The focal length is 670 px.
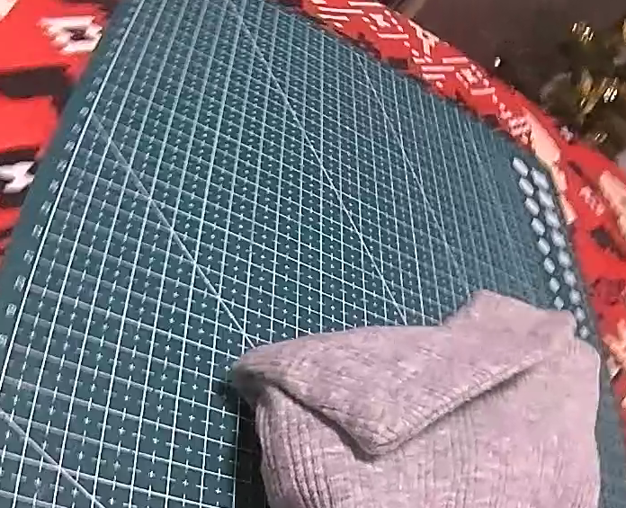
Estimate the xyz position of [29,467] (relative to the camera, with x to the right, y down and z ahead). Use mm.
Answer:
(-71, 50, 150)

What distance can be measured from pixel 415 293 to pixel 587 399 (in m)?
0.091

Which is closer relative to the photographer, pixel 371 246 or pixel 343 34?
pixel 371 246

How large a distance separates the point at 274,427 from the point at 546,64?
1.659m

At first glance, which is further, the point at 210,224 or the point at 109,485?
the point at 210,224

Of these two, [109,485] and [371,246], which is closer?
[109,485]

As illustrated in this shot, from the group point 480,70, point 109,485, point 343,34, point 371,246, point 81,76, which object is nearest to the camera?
point 109,485

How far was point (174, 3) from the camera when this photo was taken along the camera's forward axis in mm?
309

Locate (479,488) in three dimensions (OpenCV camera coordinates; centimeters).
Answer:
(4.5, 6.2, 16.7)

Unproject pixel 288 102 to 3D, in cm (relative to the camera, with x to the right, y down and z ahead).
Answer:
(-1.2, -7.2, 31.1)

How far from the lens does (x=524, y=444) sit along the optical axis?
0.184m

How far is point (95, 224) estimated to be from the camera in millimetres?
207

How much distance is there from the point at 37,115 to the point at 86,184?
0.037 meters

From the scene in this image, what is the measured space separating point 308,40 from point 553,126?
26.2 centimetres

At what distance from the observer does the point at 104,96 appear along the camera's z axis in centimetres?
24.4

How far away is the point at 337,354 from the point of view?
18.6cm

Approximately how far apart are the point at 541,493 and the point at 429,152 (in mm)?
225

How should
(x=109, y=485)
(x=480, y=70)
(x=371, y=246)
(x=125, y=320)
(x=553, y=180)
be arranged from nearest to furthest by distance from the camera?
(x=109, y=485)
(x=125, y=320)
(x=371, y=246)
(x=553, y=180)
(x=480, y=70)

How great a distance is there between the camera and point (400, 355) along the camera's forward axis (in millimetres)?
188

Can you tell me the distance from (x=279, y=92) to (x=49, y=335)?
17.8 cm

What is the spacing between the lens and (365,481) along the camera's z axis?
0.523 ft

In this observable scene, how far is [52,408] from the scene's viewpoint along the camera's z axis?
163mm

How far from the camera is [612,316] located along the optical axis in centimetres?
38.8
